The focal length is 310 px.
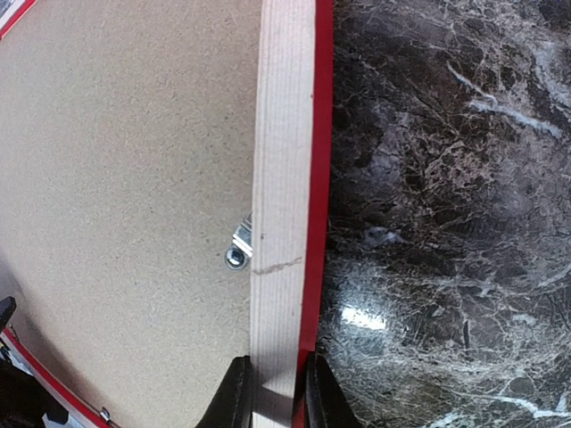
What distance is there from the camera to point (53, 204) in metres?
0.165

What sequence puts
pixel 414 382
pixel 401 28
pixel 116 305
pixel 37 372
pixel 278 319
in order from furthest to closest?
1. pixel 37 372
2. pixel 116 305
3. pixel 414 382
4. pixel 401 28
5. pixel 278 319

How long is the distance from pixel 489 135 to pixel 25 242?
31.3 centimetres

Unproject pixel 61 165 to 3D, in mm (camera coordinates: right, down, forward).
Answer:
(-134, -30, 155)

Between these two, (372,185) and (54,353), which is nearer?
(372,185)

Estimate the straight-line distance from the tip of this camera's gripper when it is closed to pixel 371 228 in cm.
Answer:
7.0

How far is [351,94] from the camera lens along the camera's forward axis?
0.389 feet

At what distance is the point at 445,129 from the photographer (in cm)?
10.9

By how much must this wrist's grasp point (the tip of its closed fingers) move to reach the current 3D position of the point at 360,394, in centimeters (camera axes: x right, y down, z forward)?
(4.6, 4.8, 5.2)

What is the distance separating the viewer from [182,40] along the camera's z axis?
0.373ft

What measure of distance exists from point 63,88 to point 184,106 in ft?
0.335

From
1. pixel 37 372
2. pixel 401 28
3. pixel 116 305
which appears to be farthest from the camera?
pixel 37 372

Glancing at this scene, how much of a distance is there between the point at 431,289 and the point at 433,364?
44 millimetres

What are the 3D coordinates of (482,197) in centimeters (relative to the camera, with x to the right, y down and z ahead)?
(8.6, -0.7, 10.8)

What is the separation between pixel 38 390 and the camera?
191 millimetres

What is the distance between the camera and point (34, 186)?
17.2 centimetres

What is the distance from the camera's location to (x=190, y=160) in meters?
0.121

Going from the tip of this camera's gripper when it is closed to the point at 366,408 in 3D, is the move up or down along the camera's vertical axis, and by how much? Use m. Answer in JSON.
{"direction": "down", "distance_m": 0.060}

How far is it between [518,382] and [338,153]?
159 mm

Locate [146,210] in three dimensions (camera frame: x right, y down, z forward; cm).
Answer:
(-6.1, -0.2, 13.3)

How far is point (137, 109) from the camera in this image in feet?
0.414

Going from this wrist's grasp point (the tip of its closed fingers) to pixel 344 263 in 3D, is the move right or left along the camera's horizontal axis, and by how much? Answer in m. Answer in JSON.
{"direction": "right", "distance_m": 0.030}

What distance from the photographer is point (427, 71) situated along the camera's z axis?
0.106 meters

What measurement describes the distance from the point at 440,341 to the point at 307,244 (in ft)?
0.342

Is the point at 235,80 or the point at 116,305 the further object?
the point at 116,305

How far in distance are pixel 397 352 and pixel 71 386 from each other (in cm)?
26.0
